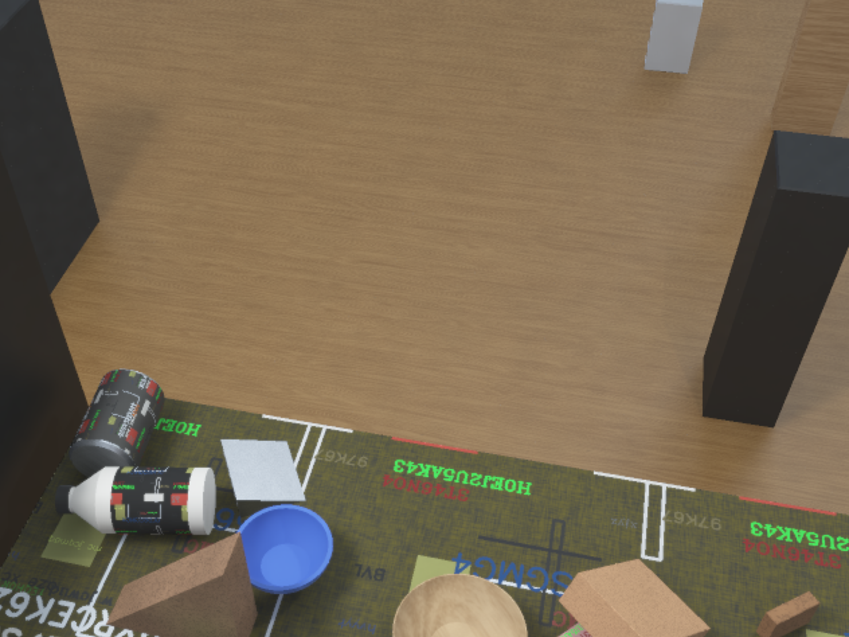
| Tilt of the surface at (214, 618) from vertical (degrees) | 0 |
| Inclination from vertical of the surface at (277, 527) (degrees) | 35 |
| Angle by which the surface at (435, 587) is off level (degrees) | 50 |
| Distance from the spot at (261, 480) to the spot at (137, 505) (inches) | 5.4 |
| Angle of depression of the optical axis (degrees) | 44 |
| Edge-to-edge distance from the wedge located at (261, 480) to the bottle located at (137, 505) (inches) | 0.6 |
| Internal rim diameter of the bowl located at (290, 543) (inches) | 3.6 |
